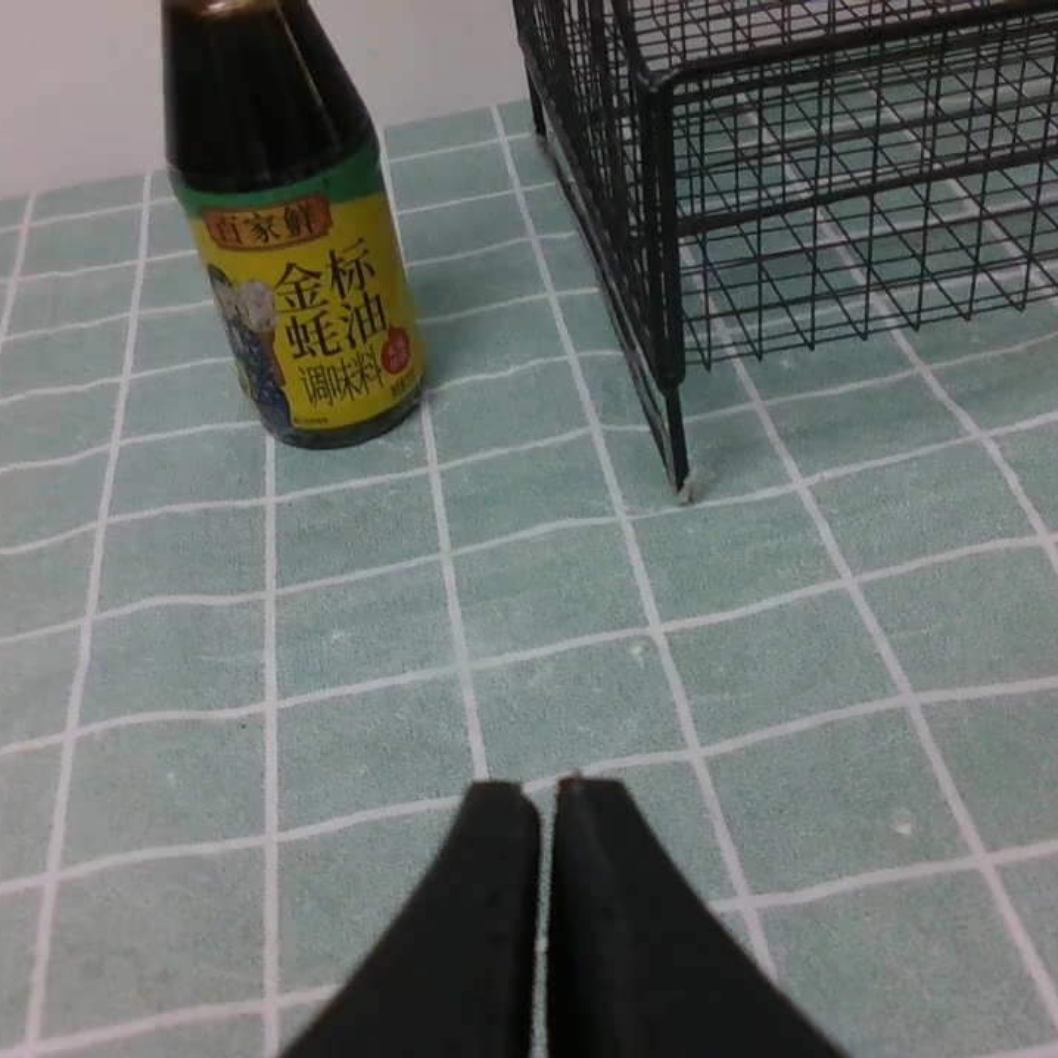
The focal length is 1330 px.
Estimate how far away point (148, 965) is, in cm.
26.9
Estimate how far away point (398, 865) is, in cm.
28.0
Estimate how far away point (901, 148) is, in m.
0.49
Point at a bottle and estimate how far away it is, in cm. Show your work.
Position in the image: (276, 167)
Opposite edges: (195, 236), (386, 194)
Apparent span = √((386 - 195)² + (236 - 194)²) = 196 px
Actual span ≈ 5.2 cm
Distance = focal length · actual span / apparent span = 1330 · 5.2 / 196 = 35.3 cm
